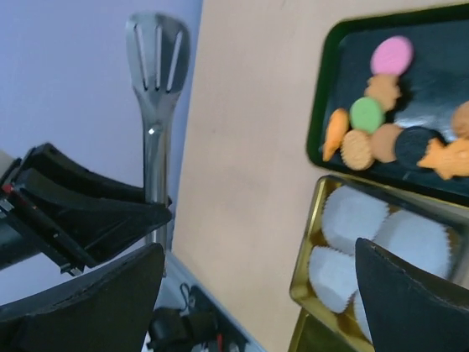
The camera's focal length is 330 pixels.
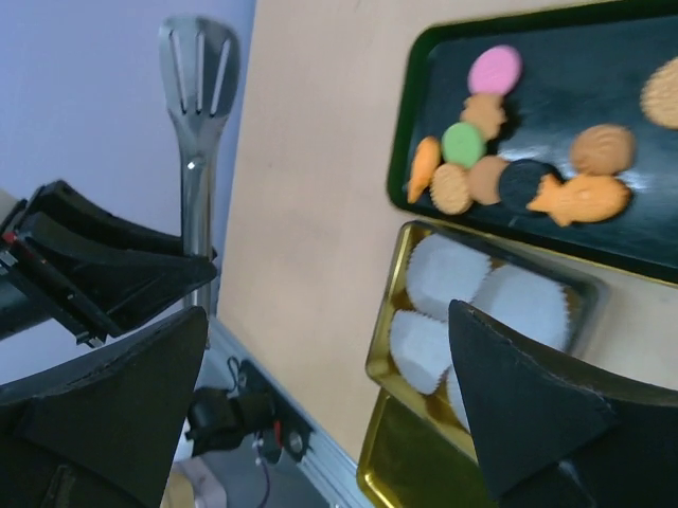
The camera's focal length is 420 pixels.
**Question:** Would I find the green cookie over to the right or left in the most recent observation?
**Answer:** right

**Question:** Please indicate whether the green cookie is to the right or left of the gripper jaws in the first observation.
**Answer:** right

